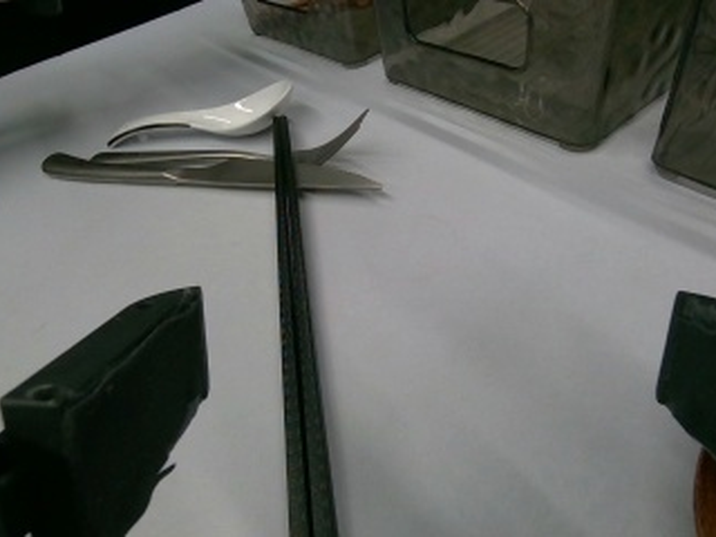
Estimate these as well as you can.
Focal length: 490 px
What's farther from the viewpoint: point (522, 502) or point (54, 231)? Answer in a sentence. When point (522, 502) and point (54, 231) are compared by camera distance, the farther is point (54, 231).
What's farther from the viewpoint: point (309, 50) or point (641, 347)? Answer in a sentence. When point (309, 50) and point (641, 347) are compared by camera distance, the farther is point (309, 50).
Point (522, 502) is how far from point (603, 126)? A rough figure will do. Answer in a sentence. distance from point (603, 126) to point (522, 502) is roughly 17 cm
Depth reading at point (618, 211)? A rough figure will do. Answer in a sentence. Relative to the camera, point (618, 211) sits at a depth of 19 cm.
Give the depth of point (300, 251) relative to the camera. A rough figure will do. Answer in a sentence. The distance from the camera to point (300, 251) is 21 cm.
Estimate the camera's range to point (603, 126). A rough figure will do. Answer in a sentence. The image puts point (603, 126) at a depth of 22 cm.
